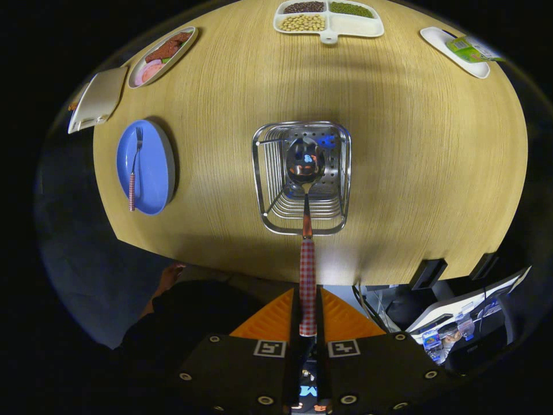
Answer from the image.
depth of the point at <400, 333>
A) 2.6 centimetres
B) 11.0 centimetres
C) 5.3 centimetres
C) 5.3 centimetres
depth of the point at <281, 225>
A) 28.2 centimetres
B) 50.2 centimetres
A) 28.2 centimetres
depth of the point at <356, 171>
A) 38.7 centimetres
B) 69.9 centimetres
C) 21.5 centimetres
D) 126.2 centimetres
C) 21.5 centimetres
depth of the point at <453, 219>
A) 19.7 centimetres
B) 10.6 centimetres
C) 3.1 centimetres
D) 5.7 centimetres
A) 19.7 centimetres
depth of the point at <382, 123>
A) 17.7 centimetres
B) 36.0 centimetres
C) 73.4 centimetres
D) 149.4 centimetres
A) 17.7 centimetres
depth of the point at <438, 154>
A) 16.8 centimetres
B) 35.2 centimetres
A) 16.8 centimetres
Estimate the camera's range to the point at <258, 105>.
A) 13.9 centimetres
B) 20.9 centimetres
B) 20.9 centimetres
